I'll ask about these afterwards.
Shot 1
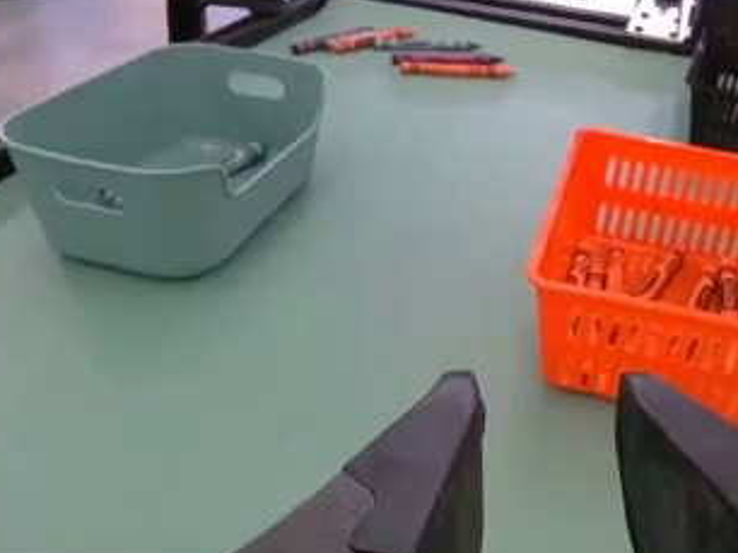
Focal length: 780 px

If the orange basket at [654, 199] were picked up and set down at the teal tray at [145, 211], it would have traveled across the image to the left.
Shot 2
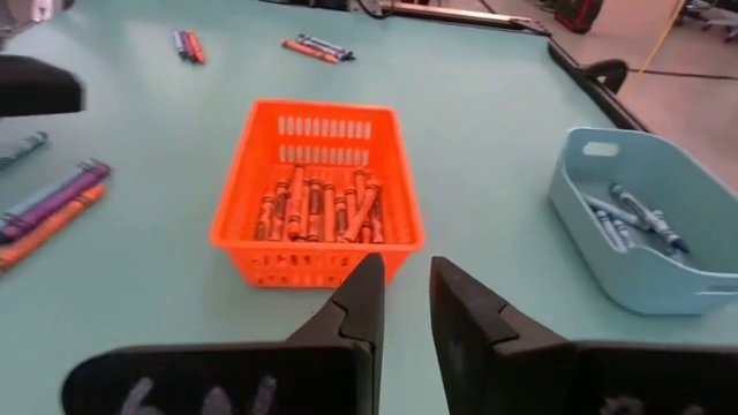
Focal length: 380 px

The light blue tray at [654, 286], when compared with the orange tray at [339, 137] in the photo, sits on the right.
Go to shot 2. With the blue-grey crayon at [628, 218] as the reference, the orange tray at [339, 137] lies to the left in the picture.
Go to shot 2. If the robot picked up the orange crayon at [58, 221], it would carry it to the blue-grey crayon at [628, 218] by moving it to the right in the frame.
